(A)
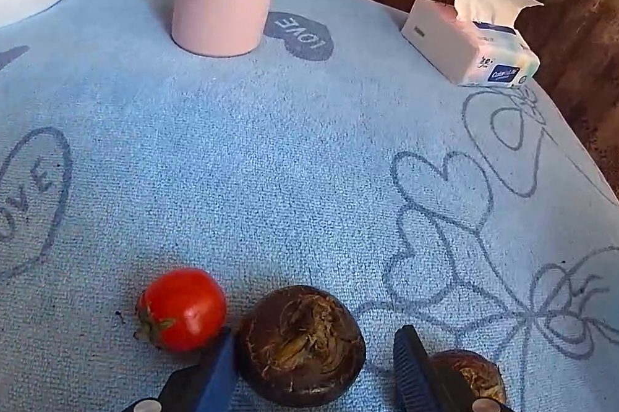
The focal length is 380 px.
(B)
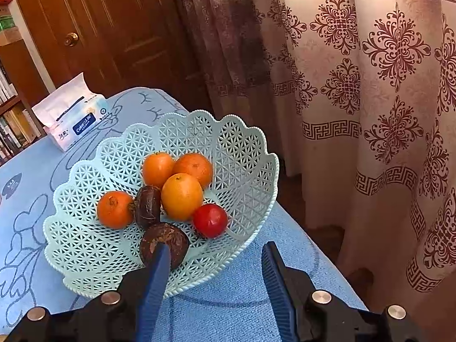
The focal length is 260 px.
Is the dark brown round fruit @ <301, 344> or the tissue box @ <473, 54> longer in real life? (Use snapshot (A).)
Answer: tissue box
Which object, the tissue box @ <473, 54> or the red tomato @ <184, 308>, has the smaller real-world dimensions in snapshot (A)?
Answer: red tomato
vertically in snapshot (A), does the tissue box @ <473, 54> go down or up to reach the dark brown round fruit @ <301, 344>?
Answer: down
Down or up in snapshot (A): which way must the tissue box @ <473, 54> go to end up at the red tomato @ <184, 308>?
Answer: down
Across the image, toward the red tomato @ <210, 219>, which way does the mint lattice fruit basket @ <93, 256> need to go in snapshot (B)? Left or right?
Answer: right
